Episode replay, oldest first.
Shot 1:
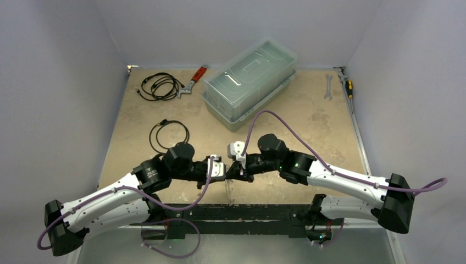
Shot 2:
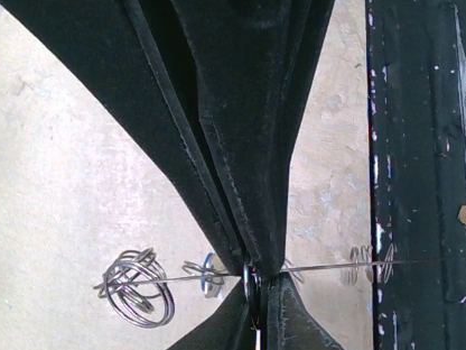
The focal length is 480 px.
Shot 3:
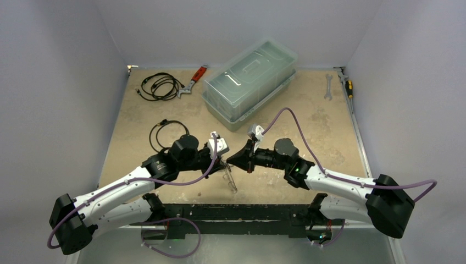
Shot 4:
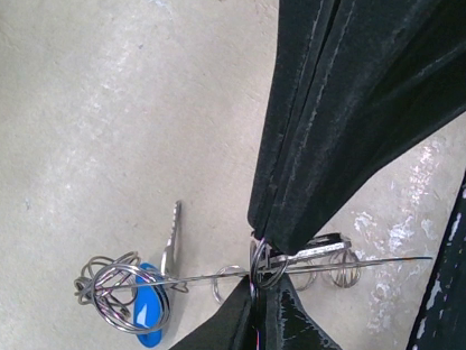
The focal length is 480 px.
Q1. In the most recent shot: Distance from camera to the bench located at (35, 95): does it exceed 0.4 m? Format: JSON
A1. {"value": false}

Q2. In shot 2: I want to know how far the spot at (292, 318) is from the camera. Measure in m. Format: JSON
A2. {"value_m": 0.103}

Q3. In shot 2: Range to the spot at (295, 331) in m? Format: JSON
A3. {"value_m": 0.095}

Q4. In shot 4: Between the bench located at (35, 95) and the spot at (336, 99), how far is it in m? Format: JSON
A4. {"value_m": 0.262}

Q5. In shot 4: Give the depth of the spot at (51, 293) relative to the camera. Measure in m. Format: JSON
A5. {"value_m": 0.278}

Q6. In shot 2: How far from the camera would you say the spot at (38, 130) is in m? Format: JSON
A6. {"value_m": 0.365}

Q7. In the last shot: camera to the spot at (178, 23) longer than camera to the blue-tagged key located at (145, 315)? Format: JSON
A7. {"value": true}

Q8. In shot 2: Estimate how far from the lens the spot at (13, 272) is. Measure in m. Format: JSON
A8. {"value_m": 0.336}

